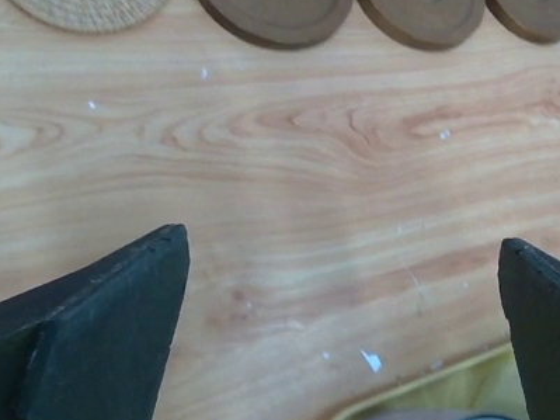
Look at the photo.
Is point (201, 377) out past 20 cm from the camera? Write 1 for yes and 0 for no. 1
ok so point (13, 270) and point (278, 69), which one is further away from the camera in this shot point (278, 69)
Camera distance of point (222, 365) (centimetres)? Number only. 28.7
